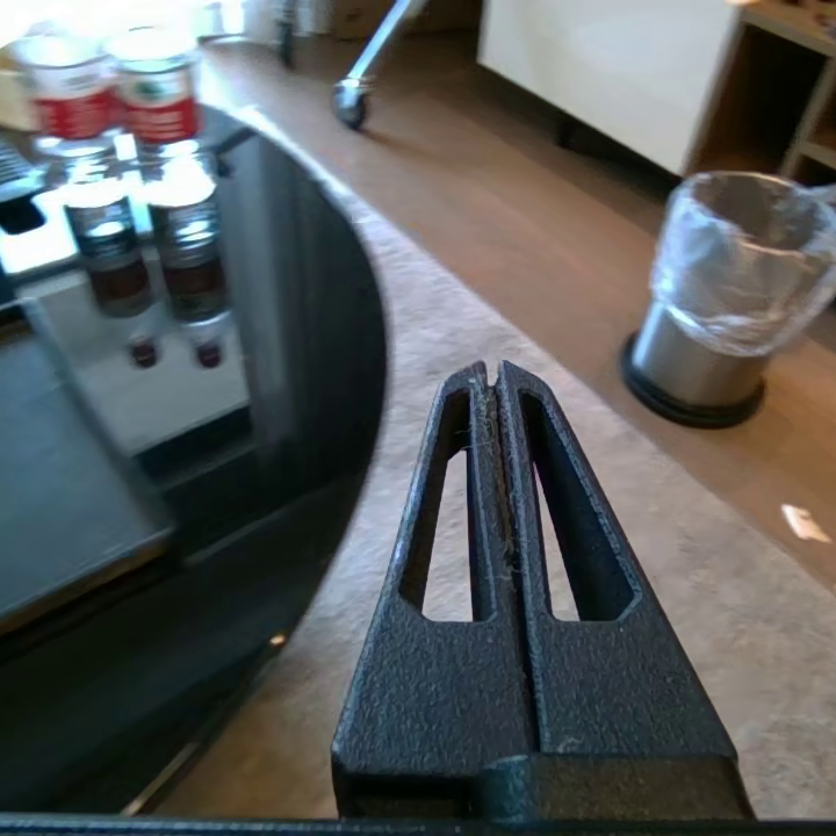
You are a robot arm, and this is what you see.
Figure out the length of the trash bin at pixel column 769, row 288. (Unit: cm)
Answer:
36.6
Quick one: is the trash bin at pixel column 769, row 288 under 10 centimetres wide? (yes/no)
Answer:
no
